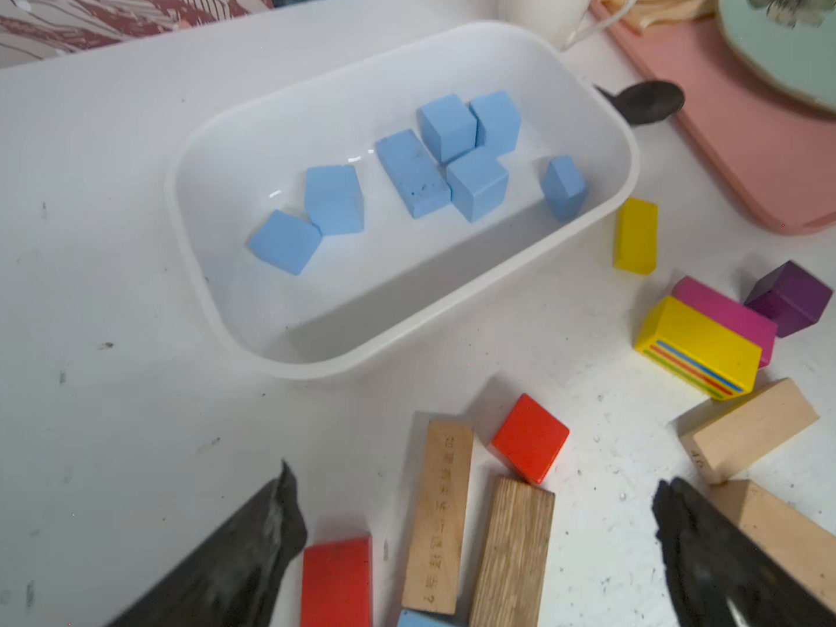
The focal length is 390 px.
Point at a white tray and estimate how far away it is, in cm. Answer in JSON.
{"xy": [306, 326], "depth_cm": 23.8}
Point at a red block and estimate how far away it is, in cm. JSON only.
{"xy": [532, 435], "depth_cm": 19.5}
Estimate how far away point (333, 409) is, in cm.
22.1
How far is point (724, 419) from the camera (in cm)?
21.9
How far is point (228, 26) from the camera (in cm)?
35.1
